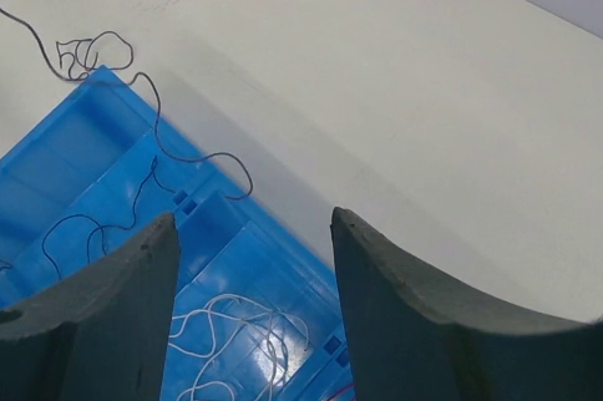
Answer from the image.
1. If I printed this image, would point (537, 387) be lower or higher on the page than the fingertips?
In the image, point (537, 387) appears lower than the fingertips.
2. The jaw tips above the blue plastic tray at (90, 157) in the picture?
No.
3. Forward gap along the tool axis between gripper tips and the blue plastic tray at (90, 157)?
Still 22.8 centimeters.
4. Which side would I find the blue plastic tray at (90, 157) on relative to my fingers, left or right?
left
